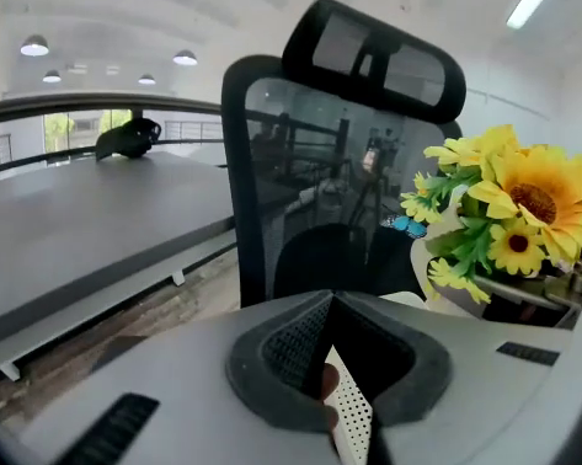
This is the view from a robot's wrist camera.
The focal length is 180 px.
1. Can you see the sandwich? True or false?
false
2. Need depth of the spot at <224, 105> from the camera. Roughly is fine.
Around 0.24 meters.
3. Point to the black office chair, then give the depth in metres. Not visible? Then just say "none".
<304, 172>, 0.29 meters
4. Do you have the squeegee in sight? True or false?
false
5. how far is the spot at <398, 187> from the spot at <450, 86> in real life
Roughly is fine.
Roughly 0.24 meters in a straight line.
